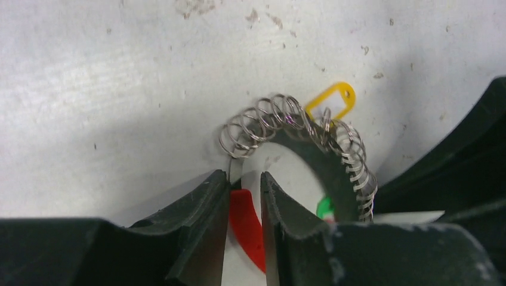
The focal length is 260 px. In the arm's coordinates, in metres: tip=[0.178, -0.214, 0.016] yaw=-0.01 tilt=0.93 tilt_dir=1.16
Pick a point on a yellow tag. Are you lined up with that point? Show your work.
Yellow tag: at (336, 98)
Spot straight below the gripper: (238, 173)
Error right in the picture ~ 0.077 m
Error up in the picture ~ 0.049 m
Picture right, in the arm's axes = (cos(yaw), sin(yaw)) = (cos(-0.01), sin(-0.01)) = (1.000, -0.010)
Picture up, in the arm's axes = (-sin(yaw), cos(yaw)) = (0.010, 1.000)
Move = error right * picture right + error up * picture up = 0.077 * (1.000, -0.010) + 0.049 * (0.010, 1.000) = (0.077, 0.048) m
Target = tip + move = (0.178, -0.214) + (0.077, 0.048) = (0.255, -0.166) m
Length of the move = sqrt(0.077**2 + 0.048**2) = 0.091 m
Lined up (within 0.02 m)? 0.091 >= 0.02, so no
